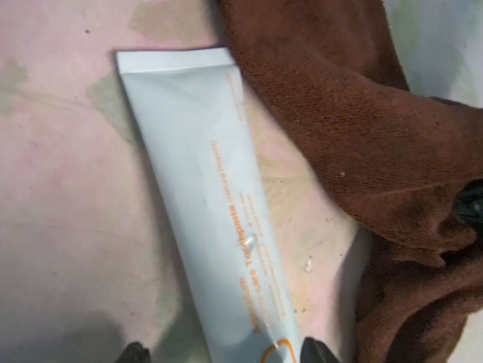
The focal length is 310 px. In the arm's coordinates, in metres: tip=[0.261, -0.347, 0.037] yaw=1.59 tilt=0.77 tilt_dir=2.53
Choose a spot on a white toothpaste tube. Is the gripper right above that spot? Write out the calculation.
White toothpaste tube: pixel (183, 88)
Spot straight below the gripper: (211, 325)
Offset right in the picture ≈ -0.010 m
Offset up in the picture ≈ 0.078 m
Picture right, in the arm's axes = (cos(yaw), sin(yaw)) = (cos(1.59), sin(1.59)) = (-0.019, 1.000)
Picture up, in the arm's axes = (-sin(yaw), cos(yaw)) = (-1.000, -0.019)
Move = offset right × picture right + offset up × picture up = -0.010 × (-0.019, 1.000) + 0.078 × (-1.000, -0.019) = (-0.078, -0.011) m
Target = tip + move = (0.261, -0.347) + (-0.078, -0.011) = (0.183, -0.358) m
Length of the move = √((-0.078)² + (-0.011)²) = 0.079 m
Lined up (within 0.02 m)? 0.079 ≥ 0.02, so no
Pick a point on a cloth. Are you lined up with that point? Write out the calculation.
Cloth: pixel (395, 149)
Spot straight below the gripper: (211, 325)
Offset right in the picture ≈ 0.073 m
Offset up in the picture ≈ 0.060 m
Picture right, in the arm's axes = (cos(yaw), sin(yaw)) = (cos(1.59), sin(1.59)) = (-0.019, 1.000)
Picture up, in the arm's axes = (-sin(yaw), cos(yaw)) = (-1.000, -0.019)
Move = offset right × picture right + offset up × picture up = 0.073 × (-0.019, 1.000) + 0.060 × (-1.000, -0.019) = (-0.061, 0.072) m
Target = tip + move = (0.261, -0.347) + (-0.061, 0.072) = (0.200, -0.275) m
Length of the move = √((-0.061)² + 0.072²) = 0.094 m
Lined up (within 0.02 m)? 0.094 ≥ 0.02, so no
